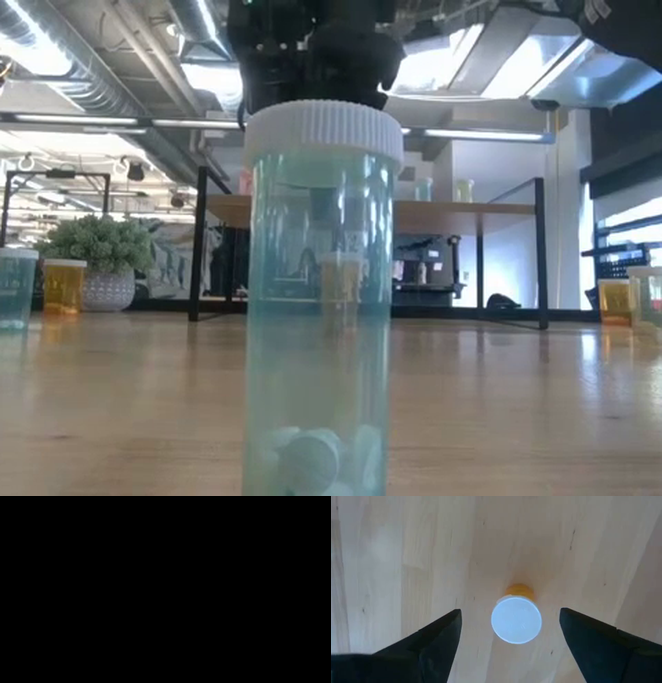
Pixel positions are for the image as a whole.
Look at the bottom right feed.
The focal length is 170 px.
> Can you tell me the distance from the gripper's fingers to the orange bottle at x=516, y=616?
4.1 centimeters
